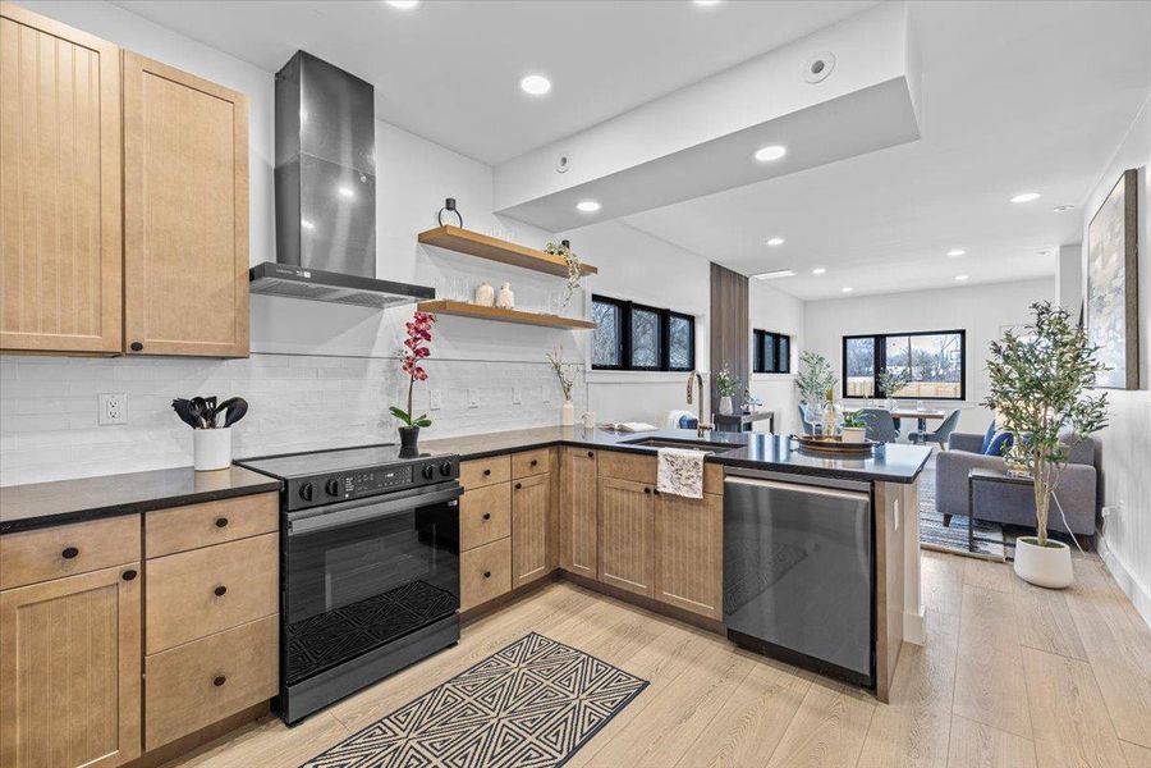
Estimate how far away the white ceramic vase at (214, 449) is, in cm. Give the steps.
Opposite edges: (212, 428), (212, 471)
True span ≈ 17.1 cm
Span in the image = 471 − 428 = 43 px
Focal length ≈ 520 px
Depth = focal length × true span / span in the image = 520 × 17.1 / 43 = 206.8 cm
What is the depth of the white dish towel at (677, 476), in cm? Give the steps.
Opposite edges: (680, 448), (681, 497)
True span ≈ 23.9 cm
Span in the image = √((681 − 680)² + (497 − 448)²) = 49 px
Depth = focal length × true span / span in the image = 520 × 23.9 / 49 = 253.6 cm
